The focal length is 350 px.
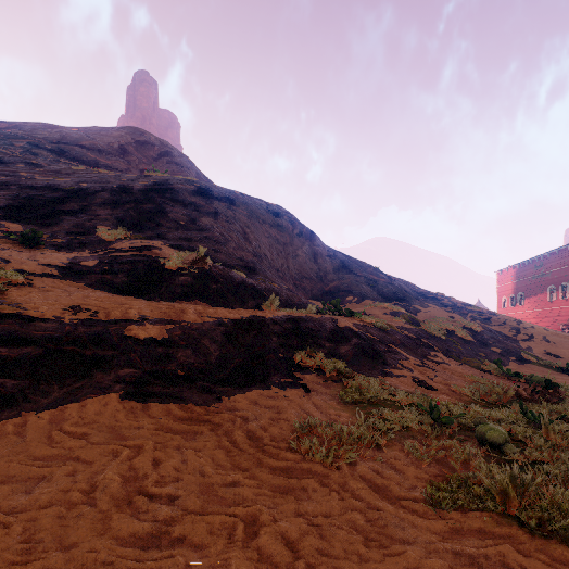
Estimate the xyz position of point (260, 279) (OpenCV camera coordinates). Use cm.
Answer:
(-89, -14, 1285)

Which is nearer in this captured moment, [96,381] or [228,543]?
[228,543]

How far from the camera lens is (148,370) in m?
4.55

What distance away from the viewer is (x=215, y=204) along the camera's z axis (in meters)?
17.6

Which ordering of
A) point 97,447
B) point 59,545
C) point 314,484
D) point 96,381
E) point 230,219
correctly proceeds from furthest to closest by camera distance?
point 230,219
point 96,381
point 97,447
point 314,484
point 59,545

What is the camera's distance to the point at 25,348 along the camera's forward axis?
13.4 ft

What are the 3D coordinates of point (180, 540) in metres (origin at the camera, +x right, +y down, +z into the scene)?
(-0.62, 1.53, 1.97)

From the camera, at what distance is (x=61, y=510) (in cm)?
211

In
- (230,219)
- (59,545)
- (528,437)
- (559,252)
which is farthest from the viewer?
(559,252)

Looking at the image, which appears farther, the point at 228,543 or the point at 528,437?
the point at 528,437

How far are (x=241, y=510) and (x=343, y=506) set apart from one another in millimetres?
767

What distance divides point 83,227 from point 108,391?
29.5 ft

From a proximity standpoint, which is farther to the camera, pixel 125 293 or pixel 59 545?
pixel 125 293

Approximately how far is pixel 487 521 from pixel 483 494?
377 millimetres

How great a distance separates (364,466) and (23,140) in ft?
97.0

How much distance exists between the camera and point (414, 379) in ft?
23.1

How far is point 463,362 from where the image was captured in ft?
36.4

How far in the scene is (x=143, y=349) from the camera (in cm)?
487

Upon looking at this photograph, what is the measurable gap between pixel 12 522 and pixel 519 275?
169 ft

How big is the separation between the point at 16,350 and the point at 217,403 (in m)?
2.42

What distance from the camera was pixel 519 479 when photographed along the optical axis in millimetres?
2953

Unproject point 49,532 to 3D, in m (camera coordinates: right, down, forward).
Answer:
(-1.35, 1.43, 1.91)

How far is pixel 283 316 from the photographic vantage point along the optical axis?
7413 millimetres
